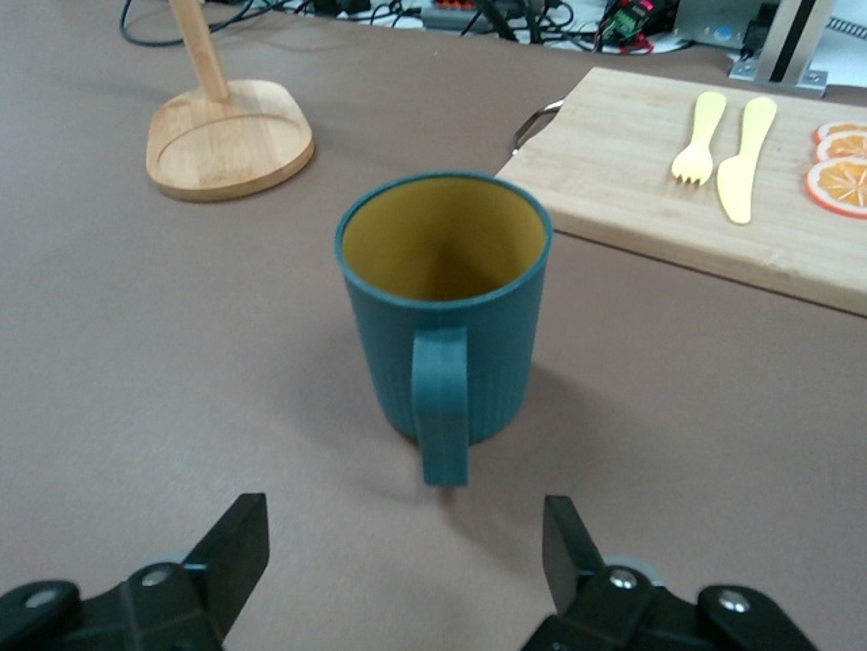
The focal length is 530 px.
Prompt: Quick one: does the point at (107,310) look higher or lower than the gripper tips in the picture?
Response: Higher.

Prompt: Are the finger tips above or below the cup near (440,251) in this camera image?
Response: Below.

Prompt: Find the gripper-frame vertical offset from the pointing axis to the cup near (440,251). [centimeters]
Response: 9.2 centimeters up.

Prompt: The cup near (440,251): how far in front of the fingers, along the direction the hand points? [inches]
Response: 3.8 inches.

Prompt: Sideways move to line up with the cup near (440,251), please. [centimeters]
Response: 1.2 centimeters right.

